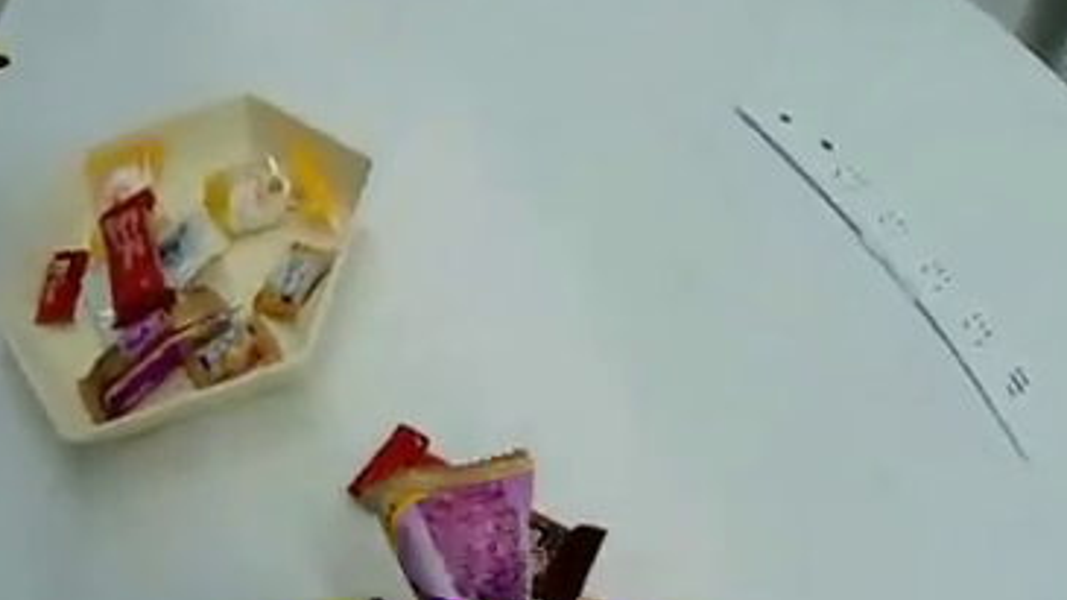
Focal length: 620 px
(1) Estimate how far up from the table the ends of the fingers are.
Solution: ~103 millimeters.
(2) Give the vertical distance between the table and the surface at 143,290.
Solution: ~32 millimeters.
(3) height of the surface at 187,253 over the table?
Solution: ~21 millimeters.
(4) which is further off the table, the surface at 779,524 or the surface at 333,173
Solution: The surface at 333,173.
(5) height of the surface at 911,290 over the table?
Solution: ~0 millimeters.
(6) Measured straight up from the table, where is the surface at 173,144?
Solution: ~21 millimeters.
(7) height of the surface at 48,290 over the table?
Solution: ~19 millimeters.
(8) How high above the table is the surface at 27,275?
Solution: ~24 millimeters.
